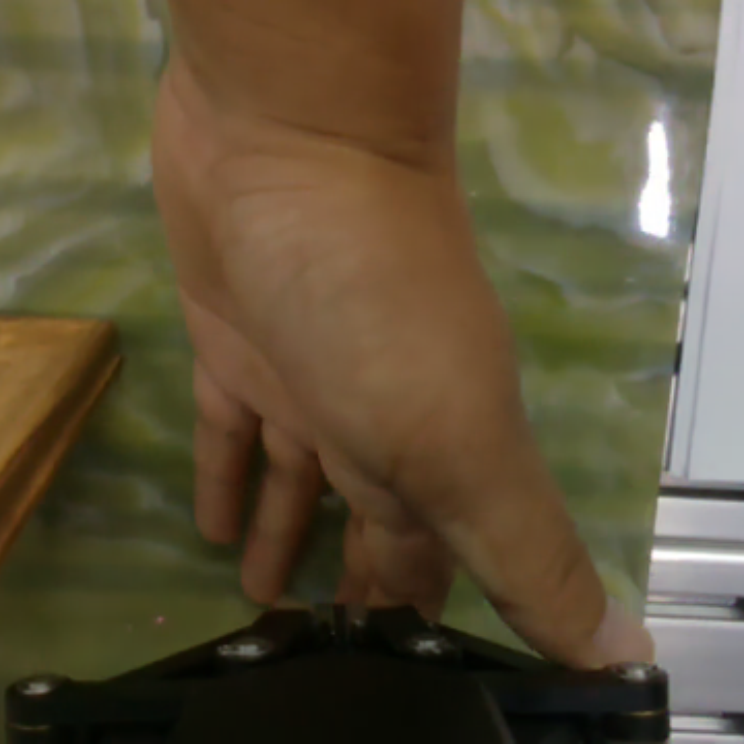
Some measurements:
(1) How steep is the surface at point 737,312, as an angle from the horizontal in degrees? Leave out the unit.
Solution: 1
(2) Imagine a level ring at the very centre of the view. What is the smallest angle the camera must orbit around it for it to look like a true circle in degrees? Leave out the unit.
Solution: 11
